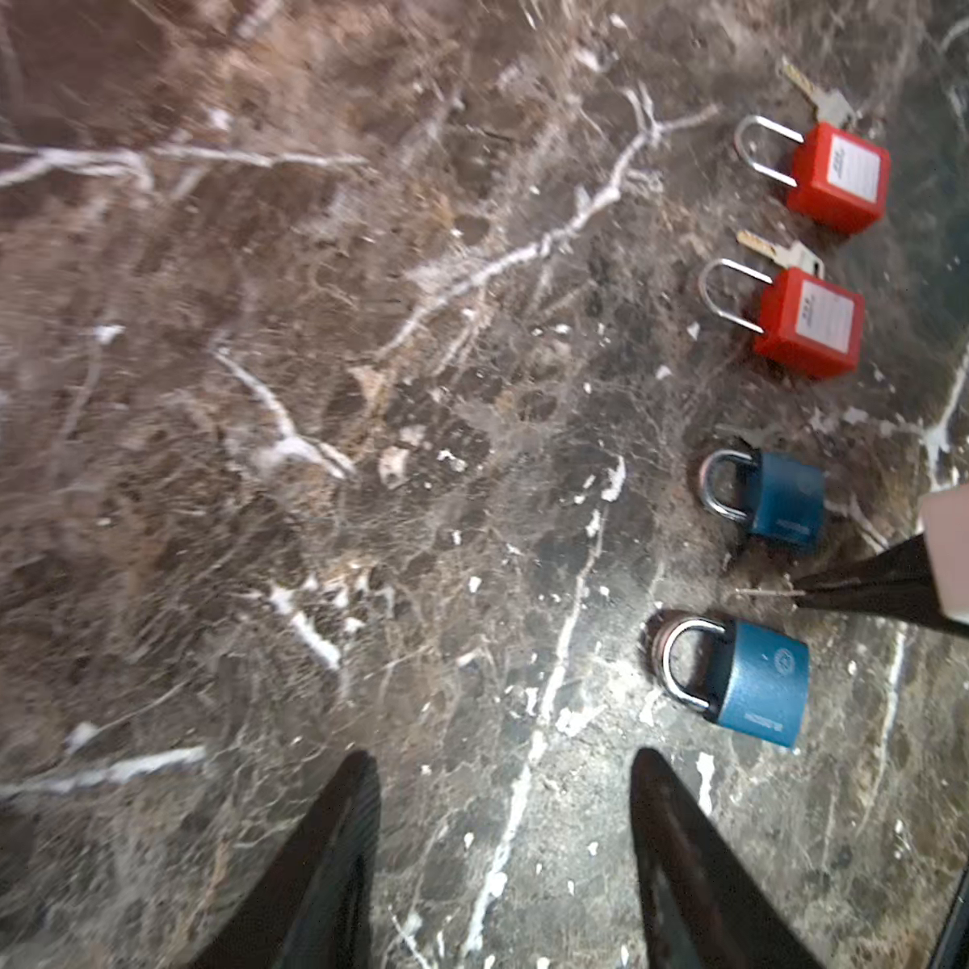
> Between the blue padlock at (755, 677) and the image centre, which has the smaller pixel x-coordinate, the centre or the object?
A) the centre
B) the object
A) the centre
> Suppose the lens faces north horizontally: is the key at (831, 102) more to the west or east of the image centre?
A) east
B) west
A) east
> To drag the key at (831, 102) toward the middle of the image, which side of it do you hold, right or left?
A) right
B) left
B) left
